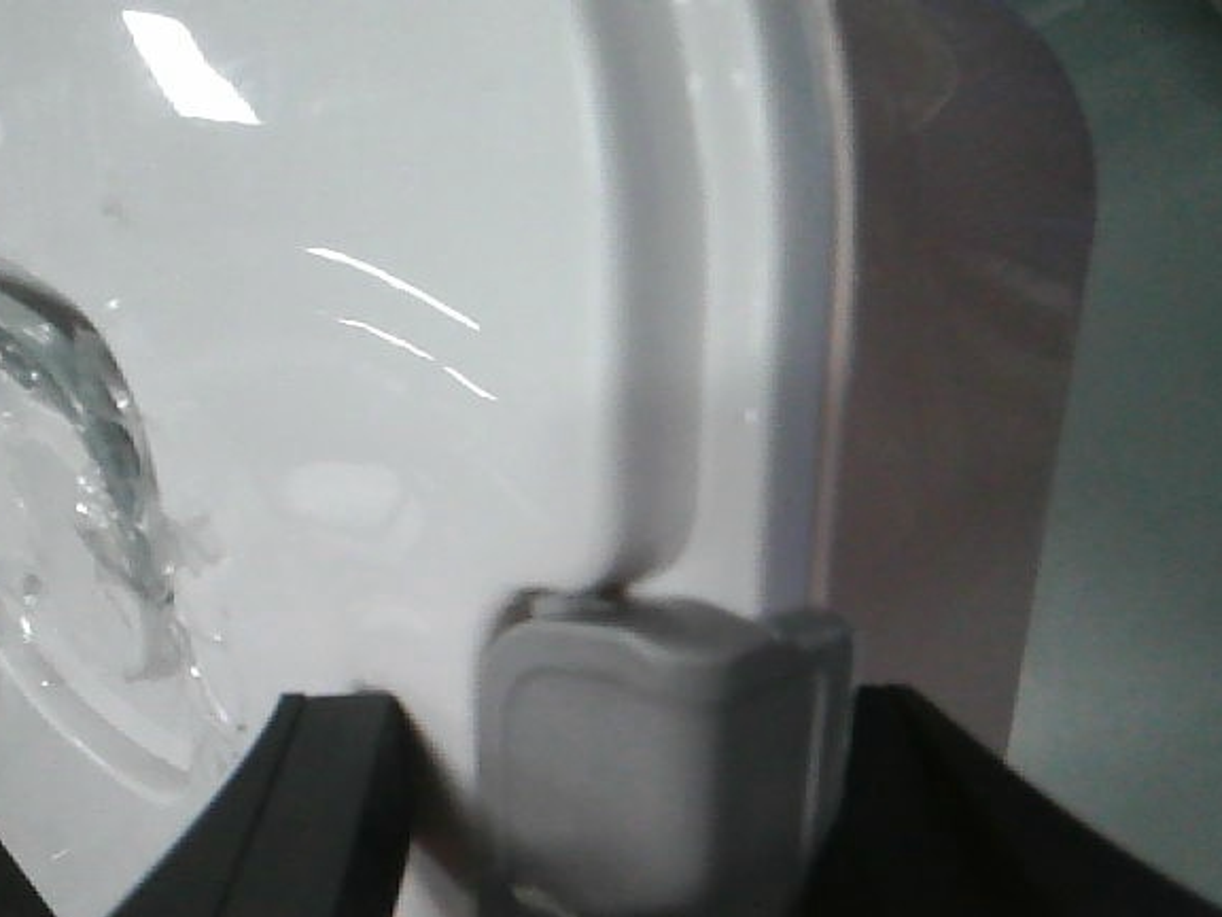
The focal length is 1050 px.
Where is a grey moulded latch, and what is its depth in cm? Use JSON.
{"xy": [660, 737], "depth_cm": 8.1}
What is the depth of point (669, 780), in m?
0.082
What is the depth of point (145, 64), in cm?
11.4
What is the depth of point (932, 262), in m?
0.096
